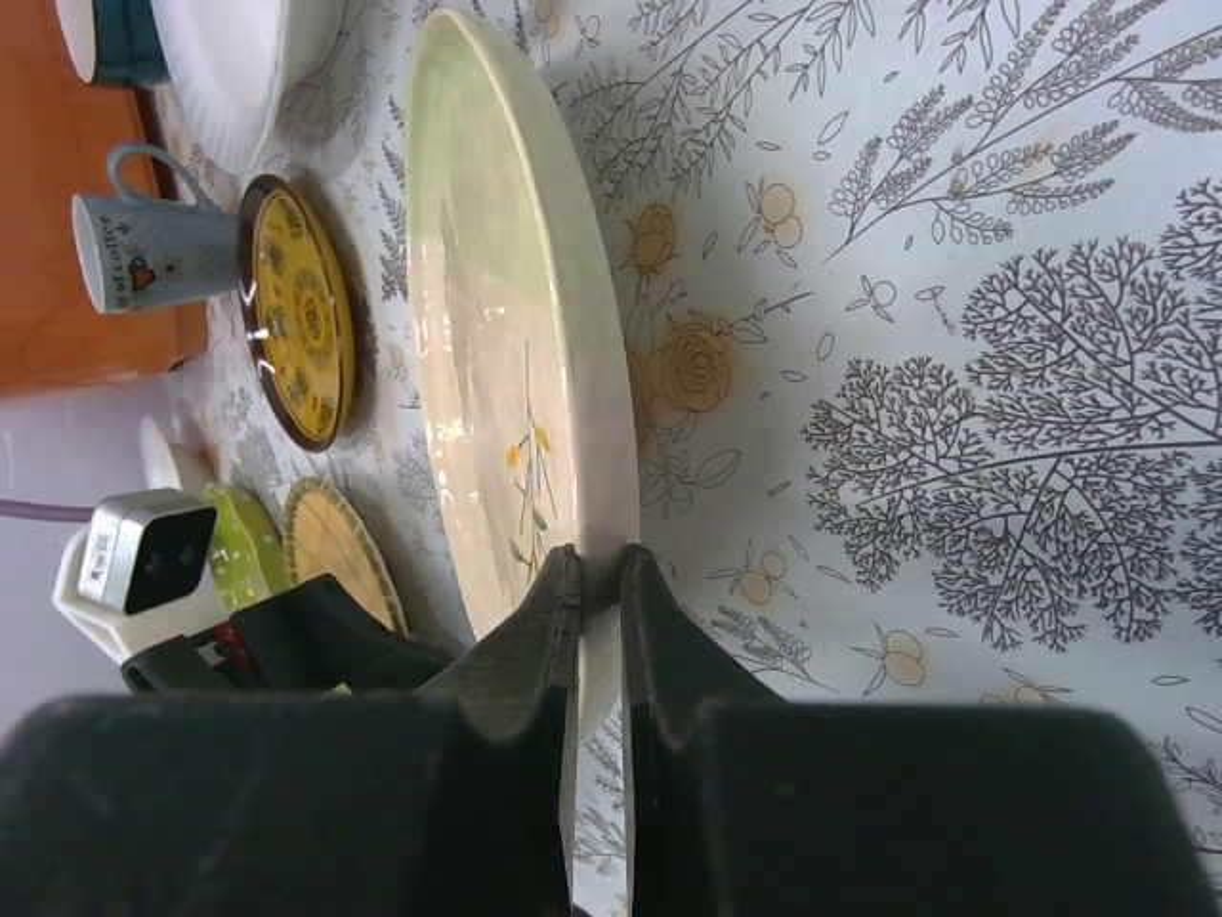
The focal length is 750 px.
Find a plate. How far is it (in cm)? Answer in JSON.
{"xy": [294, 297], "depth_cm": 43.3}
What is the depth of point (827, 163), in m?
0.173
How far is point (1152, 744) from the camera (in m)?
0.149
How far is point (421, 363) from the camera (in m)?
0.294
